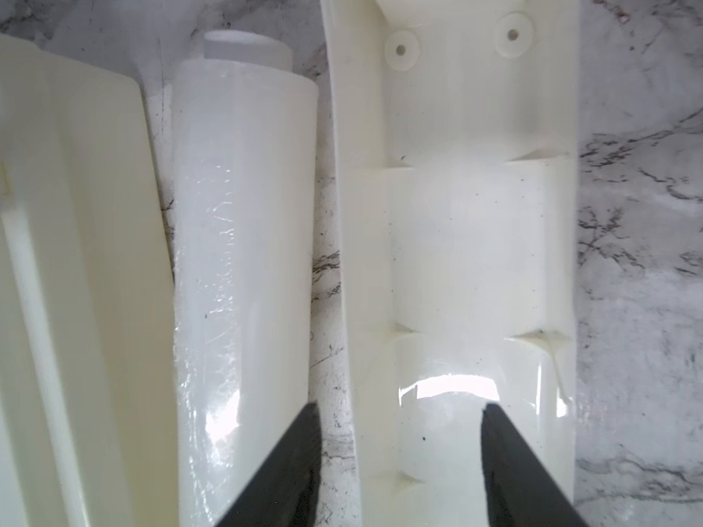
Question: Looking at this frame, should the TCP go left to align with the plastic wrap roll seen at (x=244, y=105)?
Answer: Yes.

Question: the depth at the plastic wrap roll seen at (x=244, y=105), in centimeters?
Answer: Approx. 15.2 cm.

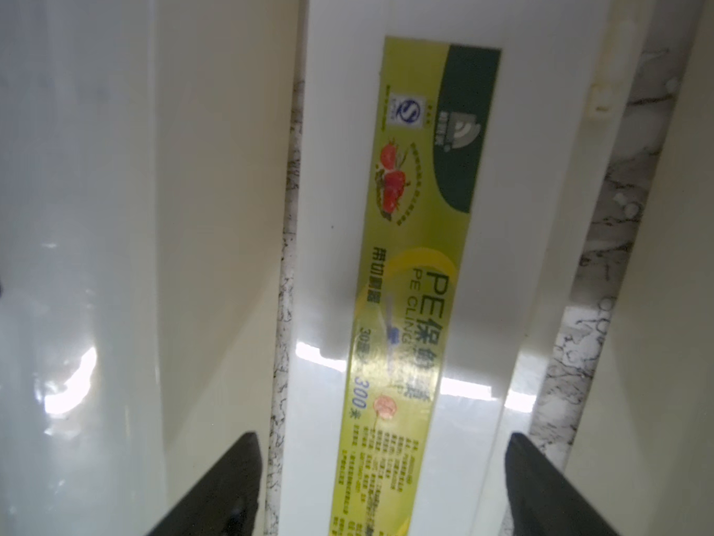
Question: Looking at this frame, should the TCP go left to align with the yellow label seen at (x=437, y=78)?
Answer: No.

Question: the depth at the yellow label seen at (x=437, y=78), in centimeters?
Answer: Approx. 8.9 cm.

